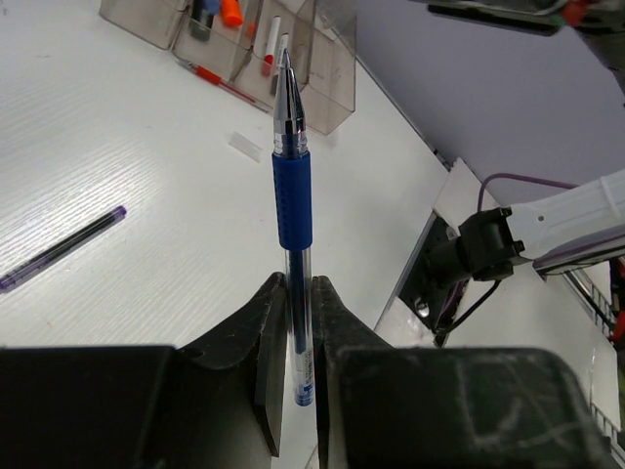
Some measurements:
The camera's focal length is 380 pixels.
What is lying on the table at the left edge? It is a pen with a purple end.
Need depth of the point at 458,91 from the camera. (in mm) 697 mm
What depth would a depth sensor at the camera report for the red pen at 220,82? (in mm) 474 mm
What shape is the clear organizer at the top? Rectangular, with compartments
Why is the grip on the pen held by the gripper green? The grip on that pen is blue, not green.
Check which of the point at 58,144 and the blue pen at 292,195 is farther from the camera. the point at 58,144
